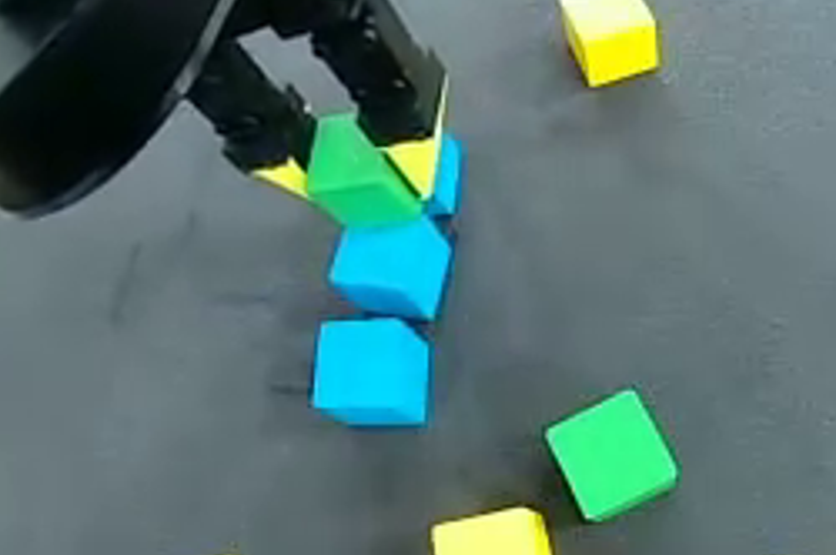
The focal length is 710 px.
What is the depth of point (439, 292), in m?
0.260
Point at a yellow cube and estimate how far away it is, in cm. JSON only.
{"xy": [493, 553], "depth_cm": 19.8}
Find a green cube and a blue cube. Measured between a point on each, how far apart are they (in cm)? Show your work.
Green cube: pixel (613, 453), depth: about 20.1 cm
Blue cube: pixel (376, 359), depth: about 22.9 cm
Difference in the image plane: about 7.8 cm
Depth difference = 22.9 - 20.1 = 2.8 cm
Total distance = sqrt(difference in the image plane^2 + depth difference^2) = sqrt(7.8^2 + 2.8^2) = 8.3 cm
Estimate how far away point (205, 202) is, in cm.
30.9
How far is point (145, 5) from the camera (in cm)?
10.0
